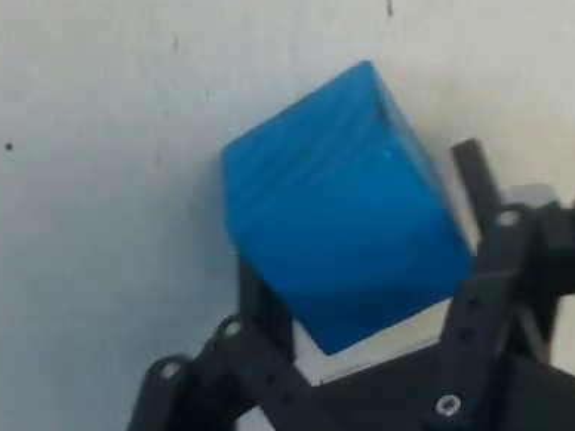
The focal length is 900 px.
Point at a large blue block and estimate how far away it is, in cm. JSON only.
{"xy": [340, 215], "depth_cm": 22.2}
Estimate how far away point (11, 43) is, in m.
0.246
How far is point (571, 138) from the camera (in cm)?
26.5
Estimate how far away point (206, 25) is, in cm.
24.3
